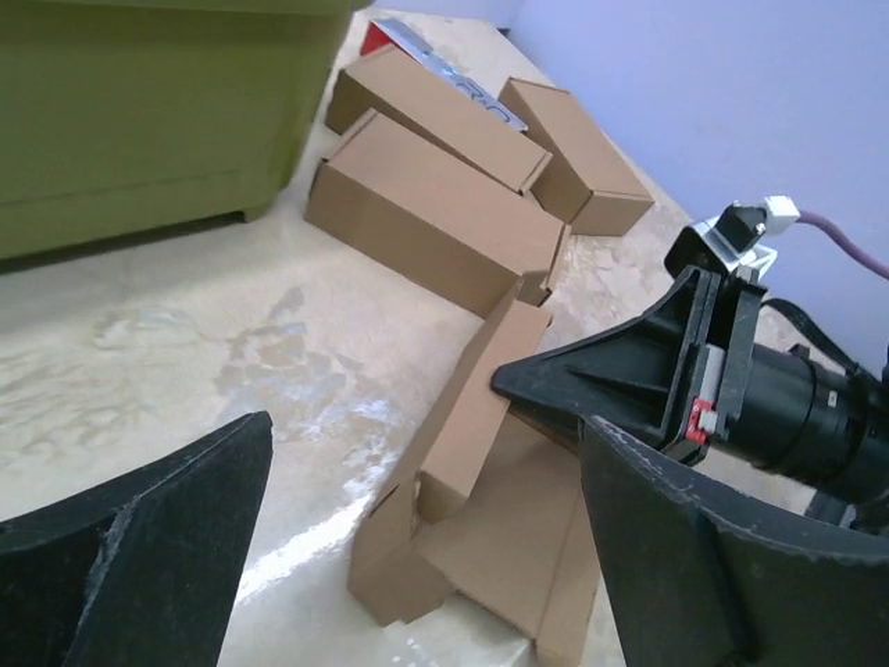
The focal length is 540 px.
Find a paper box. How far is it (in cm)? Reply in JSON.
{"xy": [396, 198], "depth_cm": 36.8}
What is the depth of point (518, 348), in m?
0.280
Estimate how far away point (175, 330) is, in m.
0.299
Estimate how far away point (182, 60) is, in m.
0.229
